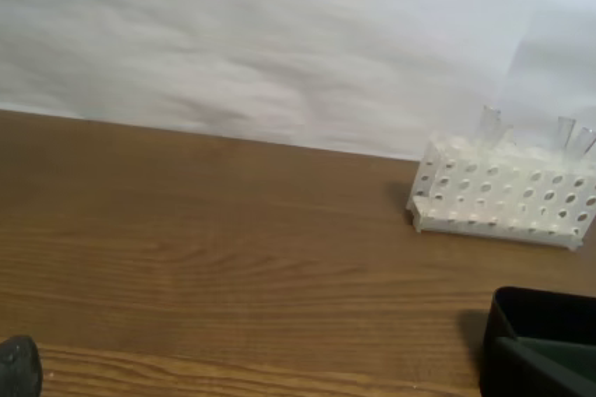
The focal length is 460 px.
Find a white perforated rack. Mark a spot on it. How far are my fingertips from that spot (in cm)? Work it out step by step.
Where the fingertips would meet: at (258, 366), depth ~ 9.6 cm
White perforated rack: at (505, 192), depth ~ 46.0 cm
Forward = object depth - fingertip depth = 46.0 - 9.6 = 36.4 cm
Right of the fingertips ~ 25.3 cm
Down from the fingertips ~ -4.2 cm
Total distance = sqrt(forward**2 + right**2 + down**2) = sqrt(36.4**2 + 25.3**2 + (-4.2)**2) = 44.5 cm
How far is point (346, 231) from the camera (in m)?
0.464
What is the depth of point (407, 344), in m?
0.339
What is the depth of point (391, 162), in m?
0.627
